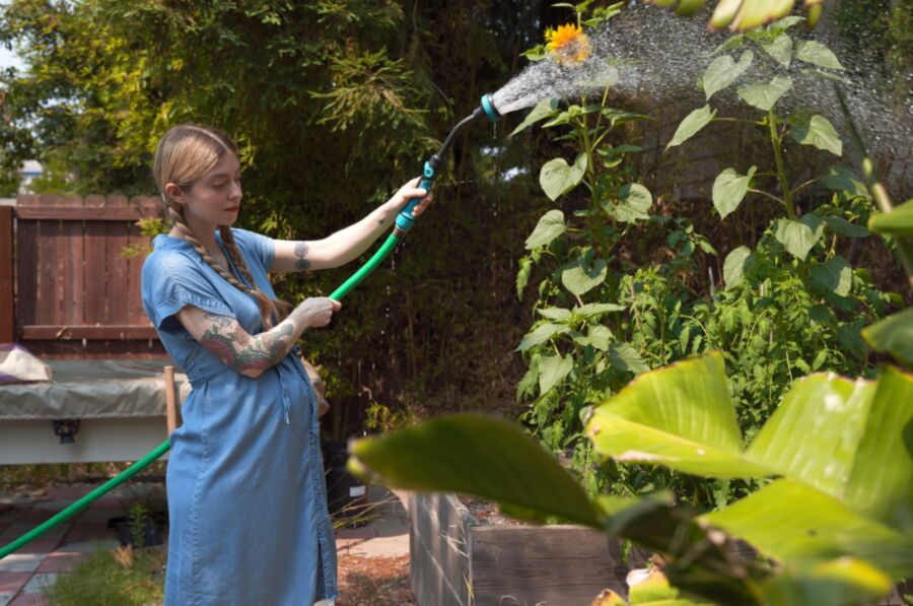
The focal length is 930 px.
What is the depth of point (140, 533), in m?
4.336
